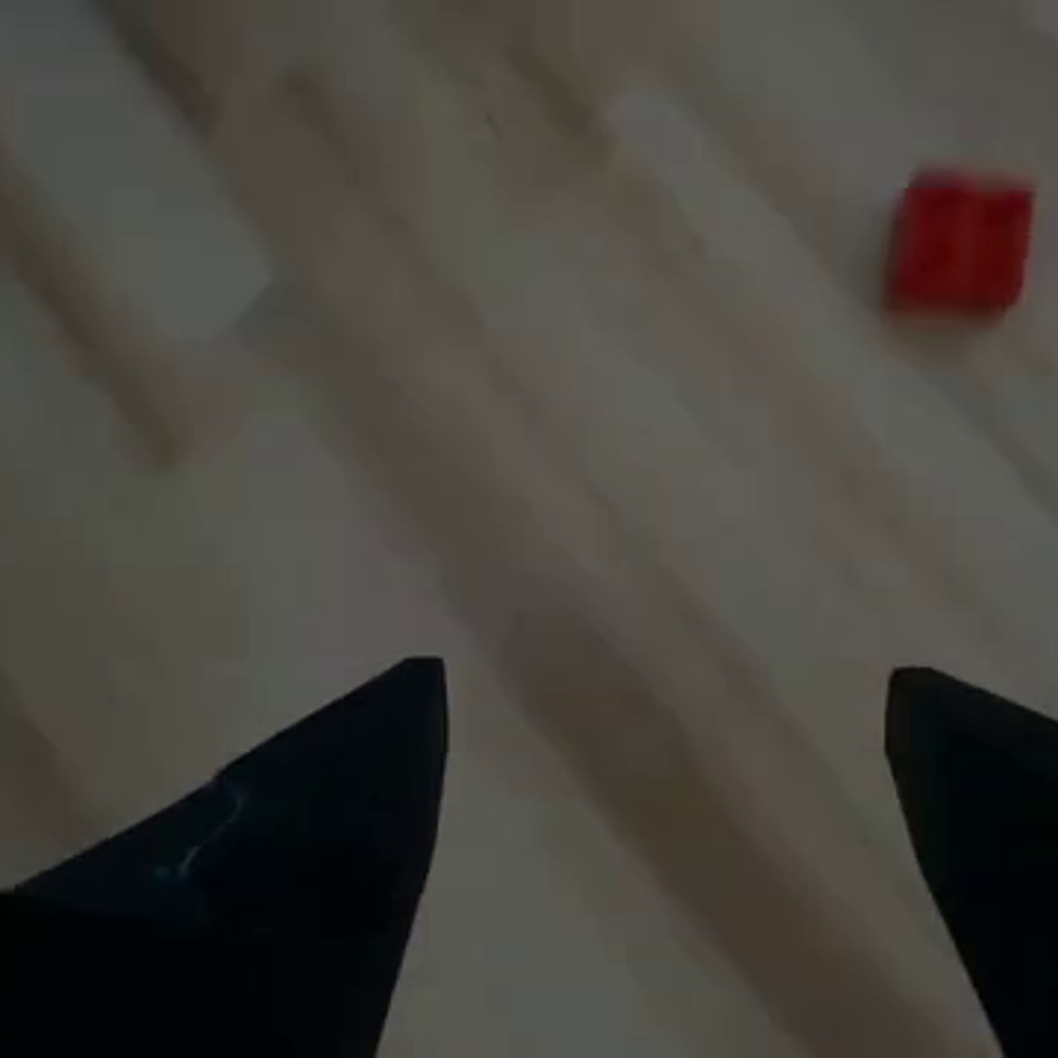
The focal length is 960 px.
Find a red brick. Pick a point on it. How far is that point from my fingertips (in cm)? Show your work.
Where the fingertips would meet: at (679, 695), depth ≈ 10.9 cm
Red brick: at (959, 242), depth ≈ 24.9 cm
Forward = object depth − fingertip depth = 24.9 − 10.9 = 14.0 cm
Right of the fingertips ≈ 8.7 cm
Down from the fingertips ≈ -9.5 cm
Straight-line distance = √(forward² + right² + down²) = √(14.0² + 8.7² + (-9.5)²) = 19.0 cm
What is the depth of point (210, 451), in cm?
26.9
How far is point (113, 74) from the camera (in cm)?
28.3
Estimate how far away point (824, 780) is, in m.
0.251
